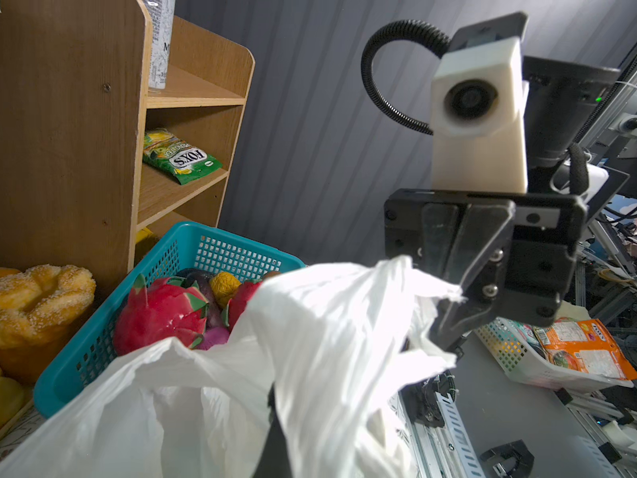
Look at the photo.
- Which is more close to camera, pixel <502, 22> or pixel <489, 458>?
[a] pixel <502, 22> [b] pixel <489, 458>
- [a]
- what is distance of pixel <399, 83> to the camera
[a] 0.38 m [b] 0.62 m
- [b]
- Which of these two is further from the camera: pixel <446, 155>, pixel <186, 205>?
[a] pixel <446, 155> [b] pixel <186, 205>
- [b]
